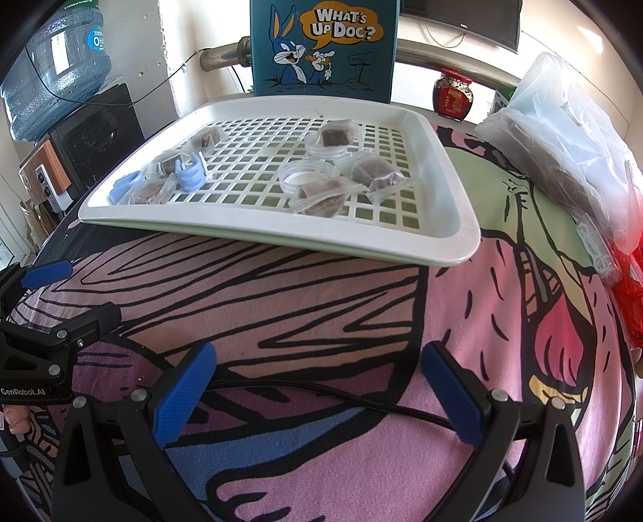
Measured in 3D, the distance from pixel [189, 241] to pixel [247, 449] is 0.13 meters.
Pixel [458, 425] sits 0.06 meters from the camera.
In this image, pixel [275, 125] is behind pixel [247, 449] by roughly 0.17 meters.
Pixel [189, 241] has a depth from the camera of 0.15 meters.
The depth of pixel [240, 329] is 0.12 meters.
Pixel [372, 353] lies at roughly 0.11 meters from the camera.
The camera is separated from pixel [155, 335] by 0.11 meters.
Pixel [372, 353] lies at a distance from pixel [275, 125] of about 0.26 meters.
